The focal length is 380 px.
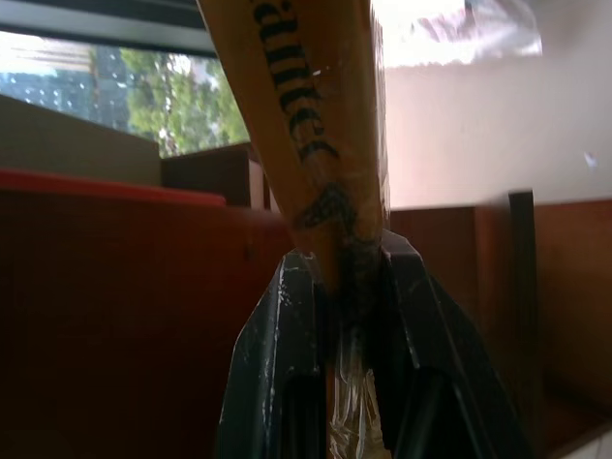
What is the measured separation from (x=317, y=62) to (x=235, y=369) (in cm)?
5.0

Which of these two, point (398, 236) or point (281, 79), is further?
point (398, 236)

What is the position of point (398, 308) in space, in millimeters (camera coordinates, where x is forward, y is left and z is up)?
(65, -16, -13)

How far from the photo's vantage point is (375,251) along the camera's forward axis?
71mm

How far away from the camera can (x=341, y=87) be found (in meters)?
0.058

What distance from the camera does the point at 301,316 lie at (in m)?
0.066

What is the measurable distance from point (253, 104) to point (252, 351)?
41mm

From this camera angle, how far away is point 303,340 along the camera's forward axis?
0.205 ft

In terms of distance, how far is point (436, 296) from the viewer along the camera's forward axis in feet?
0.228

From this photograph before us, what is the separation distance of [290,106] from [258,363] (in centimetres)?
4.2

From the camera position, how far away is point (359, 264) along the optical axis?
6.9cm

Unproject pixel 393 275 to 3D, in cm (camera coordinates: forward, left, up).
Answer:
(7.2, -1.6, -0.9)

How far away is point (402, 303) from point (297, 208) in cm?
2.4

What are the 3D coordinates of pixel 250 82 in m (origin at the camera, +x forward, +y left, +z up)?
(0.057, 0.008, 0.022)

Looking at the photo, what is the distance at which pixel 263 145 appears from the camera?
0.200 feet

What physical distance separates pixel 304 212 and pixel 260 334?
0.92 inches

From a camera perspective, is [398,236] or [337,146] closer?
[337,146]

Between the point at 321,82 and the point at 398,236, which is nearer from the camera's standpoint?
the point at 321,82

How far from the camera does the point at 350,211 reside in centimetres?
6.4

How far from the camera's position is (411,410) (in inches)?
2.42
